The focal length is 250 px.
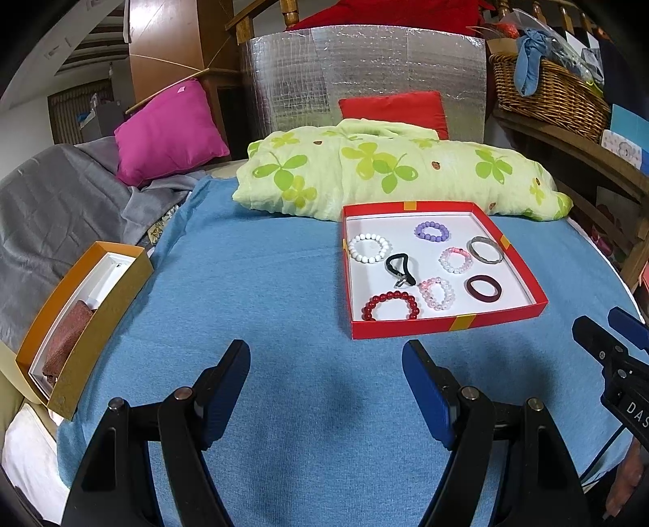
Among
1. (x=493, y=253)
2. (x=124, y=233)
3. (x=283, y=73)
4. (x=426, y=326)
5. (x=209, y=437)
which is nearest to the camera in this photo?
(x=209, y=437)

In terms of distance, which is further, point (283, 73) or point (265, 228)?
point (283, 73)

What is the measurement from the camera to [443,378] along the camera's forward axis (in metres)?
0.079

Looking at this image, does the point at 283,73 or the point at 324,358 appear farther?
the point at 283,73

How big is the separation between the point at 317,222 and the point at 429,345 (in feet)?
1.040

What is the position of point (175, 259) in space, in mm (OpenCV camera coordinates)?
(-304, -39, 444)

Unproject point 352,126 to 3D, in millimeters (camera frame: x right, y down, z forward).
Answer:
(91, -495, 703)

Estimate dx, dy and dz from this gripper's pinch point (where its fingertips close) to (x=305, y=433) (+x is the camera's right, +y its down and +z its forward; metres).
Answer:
(-0.017, 0.108, 0.066)

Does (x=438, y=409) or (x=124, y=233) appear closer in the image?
(x=438, y=409)

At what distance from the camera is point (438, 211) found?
1.417 feet

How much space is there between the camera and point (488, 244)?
1.160 feet

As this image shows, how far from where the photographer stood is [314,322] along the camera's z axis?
0.293 metres

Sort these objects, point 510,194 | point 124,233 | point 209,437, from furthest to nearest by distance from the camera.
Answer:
point 124,233, point 510,194, point 209,437

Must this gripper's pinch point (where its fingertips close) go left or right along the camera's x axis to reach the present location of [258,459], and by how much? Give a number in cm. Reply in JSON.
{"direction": "left", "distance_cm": 6.1}

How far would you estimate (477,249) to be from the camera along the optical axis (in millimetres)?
346

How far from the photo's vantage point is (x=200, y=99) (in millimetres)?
600

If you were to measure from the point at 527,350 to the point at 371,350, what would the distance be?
0.638 feet

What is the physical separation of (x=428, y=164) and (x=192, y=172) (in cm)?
67.1

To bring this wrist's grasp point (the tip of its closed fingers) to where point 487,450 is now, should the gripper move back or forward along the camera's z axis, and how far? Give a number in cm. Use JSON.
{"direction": "back", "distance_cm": 8.7}

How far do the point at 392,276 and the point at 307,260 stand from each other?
134 millimetres

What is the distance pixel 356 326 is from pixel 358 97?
961 mm

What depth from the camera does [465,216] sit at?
0.421 m

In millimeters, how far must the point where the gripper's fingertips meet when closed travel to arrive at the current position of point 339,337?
147

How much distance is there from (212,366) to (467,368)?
0.923ft

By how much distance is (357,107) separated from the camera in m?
0.798

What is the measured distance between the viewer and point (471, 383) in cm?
20.4

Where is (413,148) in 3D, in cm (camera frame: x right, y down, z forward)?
(18.3, -26.6, 44.1)
